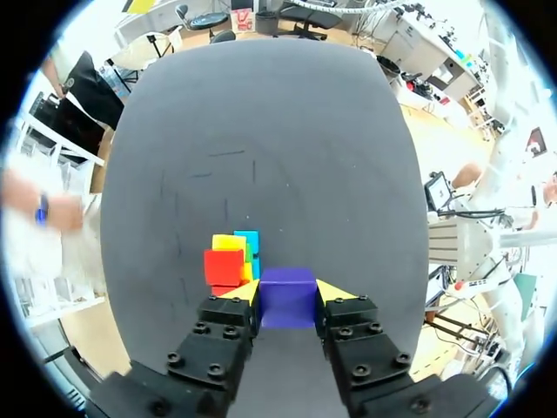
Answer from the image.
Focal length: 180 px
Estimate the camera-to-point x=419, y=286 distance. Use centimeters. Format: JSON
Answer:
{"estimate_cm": 28.1}
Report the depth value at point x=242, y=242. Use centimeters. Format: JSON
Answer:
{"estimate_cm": 18.2}
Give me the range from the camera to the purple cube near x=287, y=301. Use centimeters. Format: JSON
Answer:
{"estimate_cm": 9.7}
